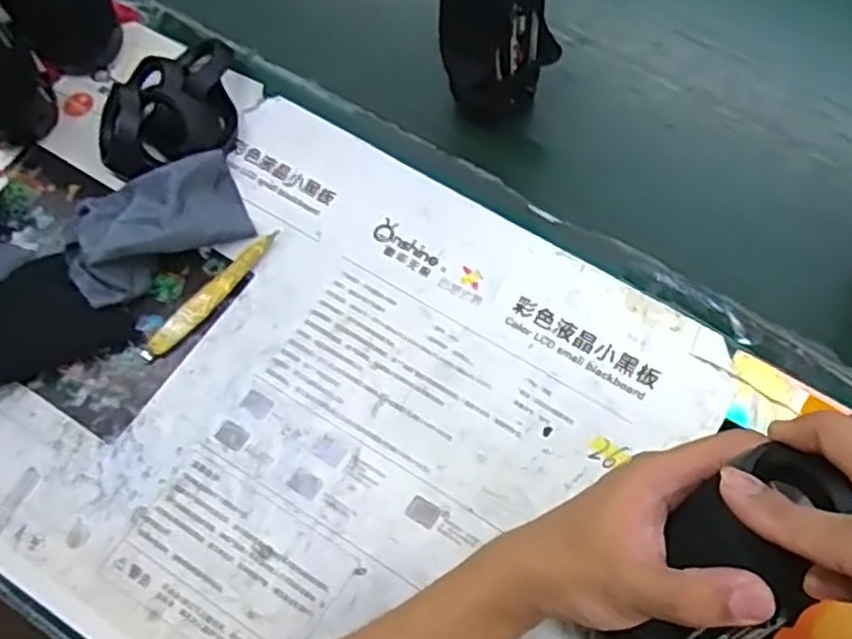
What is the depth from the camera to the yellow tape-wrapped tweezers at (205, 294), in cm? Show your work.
Edges: (146, 357), (274, 238)
Physical size parallel to the image plane ≈ 11.8 cm
Size in the image = √((274 − 146)² + (357 − 238)²) = 175 px
Focal length ≈ 720 px
Depth = focal length × physical size / size in the image = 720 × 11.8 / 175 = 48.5 cm
